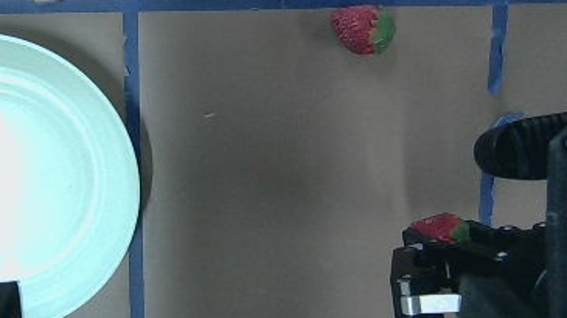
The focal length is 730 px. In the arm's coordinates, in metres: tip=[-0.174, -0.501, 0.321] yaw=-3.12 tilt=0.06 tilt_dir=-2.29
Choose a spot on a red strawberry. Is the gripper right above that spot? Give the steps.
Red strawberry: at (365, 28)
Spot straight below the gripper: (195, 103)
Gap right in the image: about 0.102 m
Gap up in the image: about 0.048 m
Image right, in the arm's axes = (cos(yaw), sin(yaw)) = (cos(-3.12), sin(-3.12)) = (-1.000, -0.022)
Image up, in the arm's axes = (-sin(yaw), cos(yaw)) = (0.022, -1.000)
Move = gap right * image right + gap up * image up = 0.102 * (-1.000, -0.022) + 0.048 * (0.022, -1.000) = (-0.101, -0.050) m
Target = tip + move = (-0.174, -0.501) + (-0.101, -0.050) = (-0.275, -0.551) m
Distance to move = sqrt((-0.101)^2 + (-0.050)^2) = 0.113 m
Lined up (within 0.02 m)? 0.113 >= 0.02, so no
